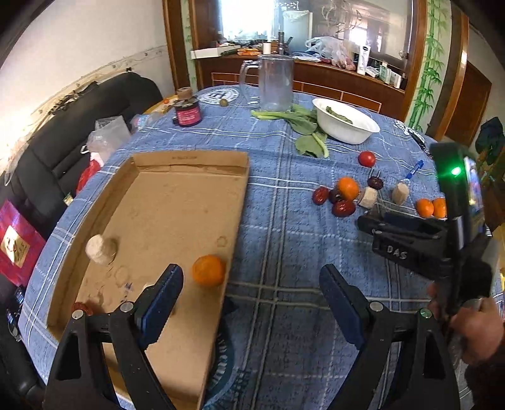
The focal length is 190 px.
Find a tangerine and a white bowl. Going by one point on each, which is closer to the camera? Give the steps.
Tangerine: at (207, 269), depth ≈ 16.6 cm
White bowl: at (355, 133), depth ≈ 30.7 cm
Compare the depths: 16.6 < 30.7
Answer: tangerine
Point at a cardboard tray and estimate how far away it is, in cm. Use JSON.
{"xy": [169, 207], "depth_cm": 24.6}
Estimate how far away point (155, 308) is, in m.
0.072
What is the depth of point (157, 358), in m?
0.130
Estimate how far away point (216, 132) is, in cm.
37.1
